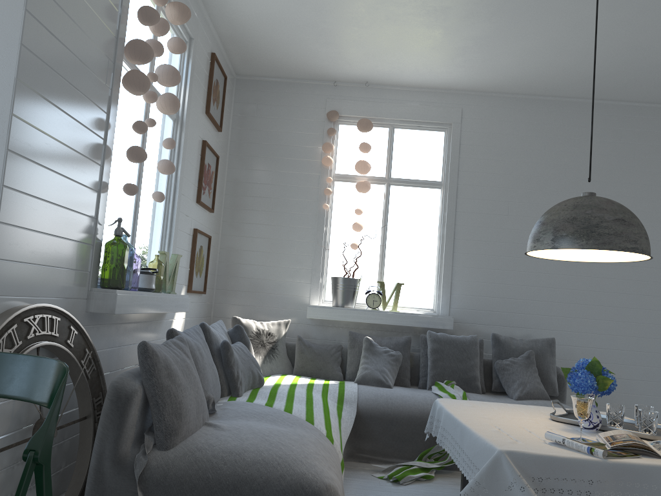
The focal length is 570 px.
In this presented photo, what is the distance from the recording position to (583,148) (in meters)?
6.18

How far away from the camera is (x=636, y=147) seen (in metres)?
6.17

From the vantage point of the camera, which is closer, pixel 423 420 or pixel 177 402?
pixel 177 402

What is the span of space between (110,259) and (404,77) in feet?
14.2

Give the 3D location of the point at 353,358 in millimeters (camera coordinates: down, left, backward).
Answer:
(968, -222, -5557)

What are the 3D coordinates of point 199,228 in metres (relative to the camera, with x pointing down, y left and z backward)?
(-0.28, 1.23, -5.37)

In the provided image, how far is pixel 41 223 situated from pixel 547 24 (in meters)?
4.15

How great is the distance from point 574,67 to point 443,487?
13.2 ft

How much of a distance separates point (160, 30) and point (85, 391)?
2264mm

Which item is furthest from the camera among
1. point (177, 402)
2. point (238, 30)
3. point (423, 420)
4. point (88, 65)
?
point (238, 30)

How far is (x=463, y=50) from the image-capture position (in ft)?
17.4

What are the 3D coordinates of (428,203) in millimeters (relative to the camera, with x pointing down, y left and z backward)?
(-595, -1066, -6241)

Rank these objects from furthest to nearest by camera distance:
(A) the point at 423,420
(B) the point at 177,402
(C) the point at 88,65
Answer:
1. (A) the point at 423,420
2. (C) the point at 88,65
3. (B) the point at 177,402

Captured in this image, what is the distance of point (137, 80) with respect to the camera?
3.32 meters

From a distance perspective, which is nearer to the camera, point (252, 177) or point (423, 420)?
point (423, 420)

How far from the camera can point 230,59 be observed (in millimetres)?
5923

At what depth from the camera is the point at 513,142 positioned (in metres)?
6.21

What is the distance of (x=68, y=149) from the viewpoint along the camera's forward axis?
2.80 metres

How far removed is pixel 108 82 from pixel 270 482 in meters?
2.29

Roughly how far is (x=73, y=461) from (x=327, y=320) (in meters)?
3.29

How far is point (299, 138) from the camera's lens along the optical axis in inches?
247

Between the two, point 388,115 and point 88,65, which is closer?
point 88,65

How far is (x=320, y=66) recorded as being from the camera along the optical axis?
592 centimetres
